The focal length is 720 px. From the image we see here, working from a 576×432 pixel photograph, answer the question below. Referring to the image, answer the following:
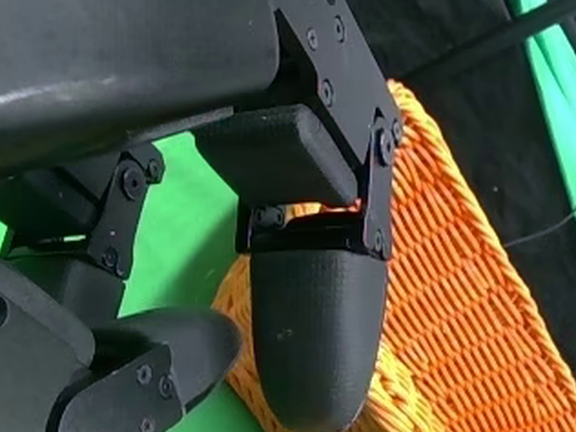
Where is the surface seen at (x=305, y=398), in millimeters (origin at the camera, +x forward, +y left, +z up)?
(122, -3, -32)

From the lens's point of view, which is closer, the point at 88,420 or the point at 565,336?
the point at 88,420

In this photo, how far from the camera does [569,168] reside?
0.808m

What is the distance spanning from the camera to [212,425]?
0.286 m

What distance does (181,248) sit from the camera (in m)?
0.317

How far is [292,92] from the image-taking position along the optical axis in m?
0.120

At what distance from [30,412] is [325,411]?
51 mm

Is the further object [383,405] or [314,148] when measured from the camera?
[383,405]

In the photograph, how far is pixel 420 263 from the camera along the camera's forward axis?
16.06 inches

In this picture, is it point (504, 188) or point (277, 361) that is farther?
point (504, 188)

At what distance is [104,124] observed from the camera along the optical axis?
0.073 meters

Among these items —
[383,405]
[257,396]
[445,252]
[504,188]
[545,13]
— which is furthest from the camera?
[504,188]

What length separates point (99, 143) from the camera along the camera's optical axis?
2.93 inches

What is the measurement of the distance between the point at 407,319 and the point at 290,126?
0.317 meters

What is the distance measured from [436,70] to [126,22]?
0.740 metres

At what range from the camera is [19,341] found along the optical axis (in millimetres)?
90

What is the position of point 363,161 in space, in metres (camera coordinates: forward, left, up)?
(0.128, -0.013, 0.009)

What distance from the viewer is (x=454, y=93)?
0.809m

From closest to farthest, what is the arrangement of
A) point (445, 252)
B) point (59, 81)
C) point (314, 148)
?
1. point (59, 81)
2. point (314, 148)
3. point (445, 252)

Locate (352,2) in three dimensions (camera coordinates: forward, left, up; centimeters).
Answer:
(78.8, -6.9, 22.7)

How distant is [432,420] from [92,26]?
392 mm

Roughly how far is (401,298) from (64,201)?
313 millimetres
